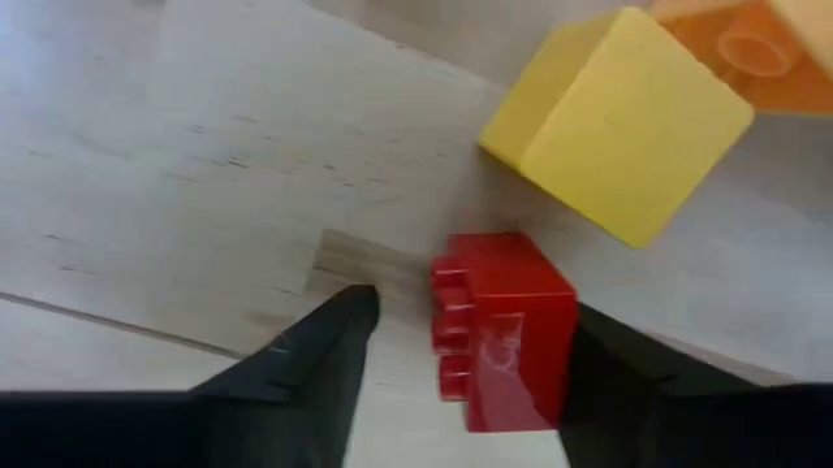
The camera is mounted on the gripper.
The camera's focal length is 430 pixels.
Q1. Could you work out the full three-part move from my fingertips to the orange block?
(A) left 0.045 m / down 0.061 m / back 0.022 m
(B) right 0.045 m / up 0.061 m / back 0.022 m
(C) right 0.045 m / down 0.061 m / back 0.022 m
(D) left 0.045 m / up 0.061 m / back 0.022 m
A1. B

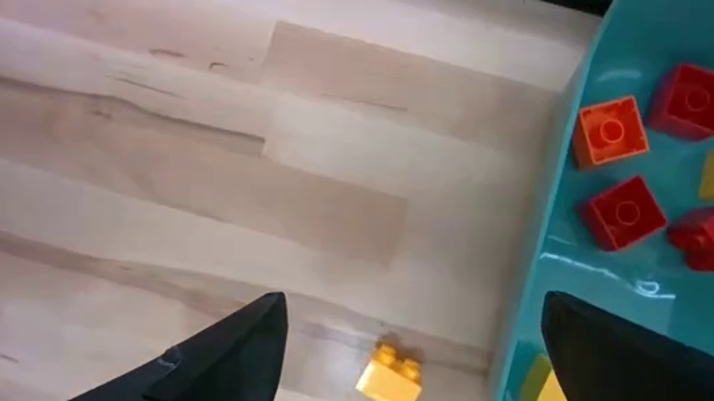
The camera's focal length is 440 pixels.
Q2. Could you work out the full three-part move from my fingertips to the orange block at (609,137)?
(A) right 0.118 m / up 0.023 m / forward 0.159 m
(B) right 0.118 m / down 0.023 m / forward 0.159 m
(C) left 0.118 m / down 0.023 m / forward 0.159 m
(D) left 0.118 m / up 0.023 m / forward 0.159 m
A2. A

